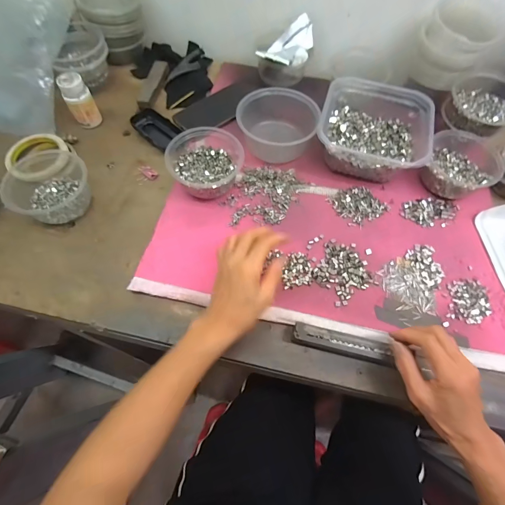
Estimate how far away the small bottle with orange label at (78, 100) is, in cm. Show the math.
Endpoints: (65, 72), (93, 128)
Actual size ≈ 11.1 cm
Size in the image = sqrt((93 - 65)^2 + (128 - 72)^2) = 63 px
Focal length ≈ 300 px
Distance = focal length * actual size / size in the image = 300 * 11.1 / 63 = 52.9 cm
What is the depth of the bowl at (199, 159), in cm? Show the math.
Endpoints: (164, 158), (244, 158)
Actual size ≈ 12.9 cm
Size in the image = 244 - 164 = 80 px
Distance = focal length * actual size / size in the image = 300 * 12.9 / 80 = 48.4 cm
